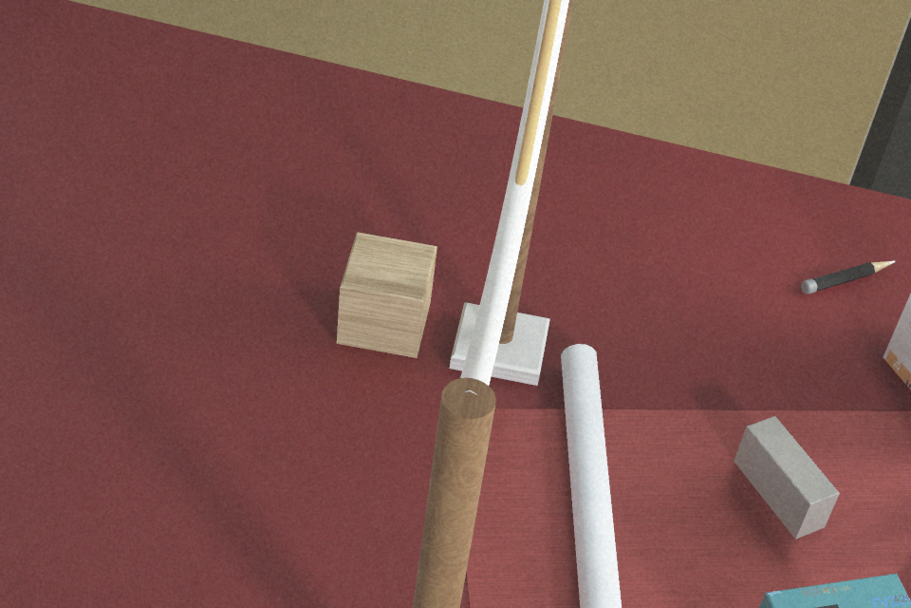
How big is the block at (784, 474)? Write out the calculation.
Real size ~ 7.9 cm
Edges: (746, 426), (825, 525)
Apparent size = sqrt((825 - 746)**2 + (525 - 426)**2) = 127 px
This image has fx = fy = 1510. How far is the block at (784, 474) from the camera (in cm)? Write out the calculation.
Distance = focal length * real size / apparent size = 1510 * 7.9 / 127 = 93.9 cm
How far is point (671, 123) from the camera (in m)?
2.773
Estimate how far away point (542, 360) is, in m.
1.037
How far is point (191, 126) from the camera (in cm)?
120.0
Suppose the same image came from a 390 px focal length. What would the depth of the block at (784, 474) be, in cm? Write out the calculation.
Distance = focal length * real size / apparent size = 390 * 7.9 / 127 = 24.3 cm
